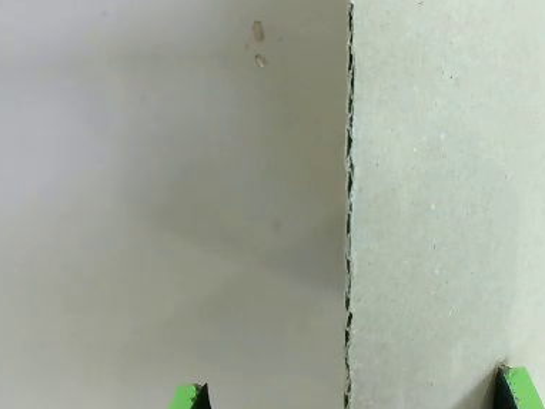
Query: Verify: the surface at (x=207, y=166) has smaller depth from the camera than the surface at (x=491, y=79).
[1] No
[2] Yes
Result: [1] No
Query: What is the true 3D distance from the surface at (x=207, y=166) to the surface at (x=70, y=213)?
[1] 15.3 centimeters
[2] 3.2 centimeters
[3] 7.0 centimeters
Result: [3] 7.0 centimeters
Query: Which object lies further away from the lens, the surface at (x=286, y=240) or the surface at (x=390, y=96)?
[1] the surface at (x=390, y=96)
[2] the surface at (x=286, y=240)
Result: [2] the surface at (x=286, y=240)
